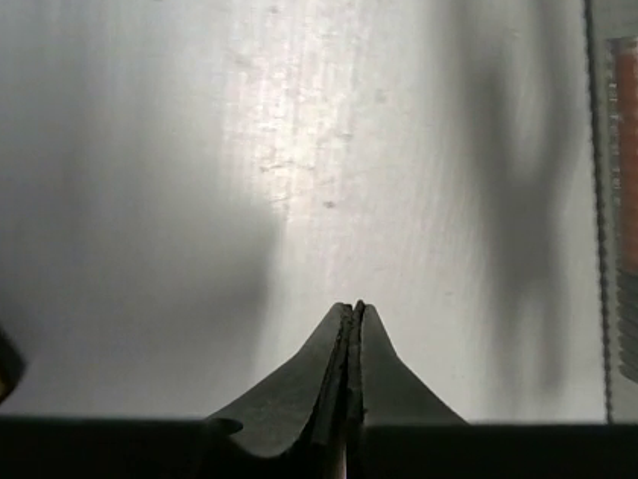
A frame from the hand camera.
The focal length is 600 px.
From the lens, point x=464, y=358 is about 233 millimetres away.
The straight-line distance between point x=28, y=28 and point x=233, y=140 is 64 millimetres.
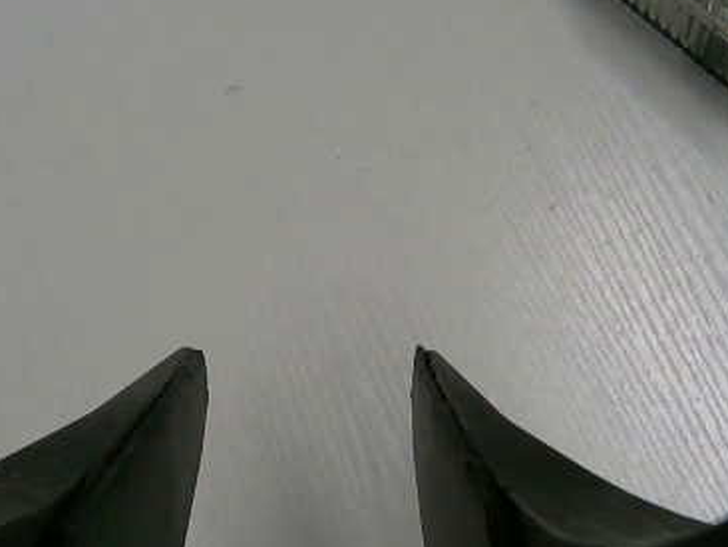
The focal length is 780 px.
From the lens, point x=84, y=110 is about 338 millimetres away.
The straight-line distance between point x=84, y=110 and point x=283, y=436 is 170 millimetres.
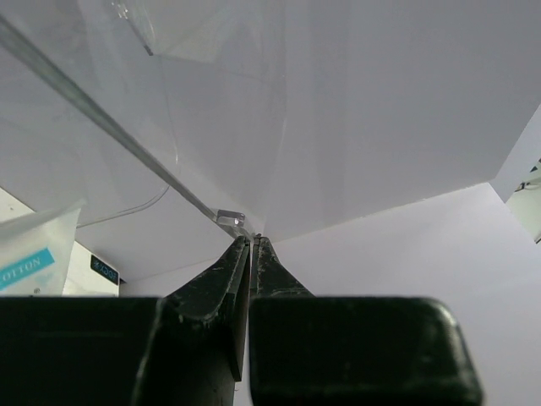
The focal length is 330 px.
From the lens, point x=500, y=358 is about 616 millimetres away.
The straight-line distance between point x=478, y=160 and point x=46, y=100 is 788 millimetres.
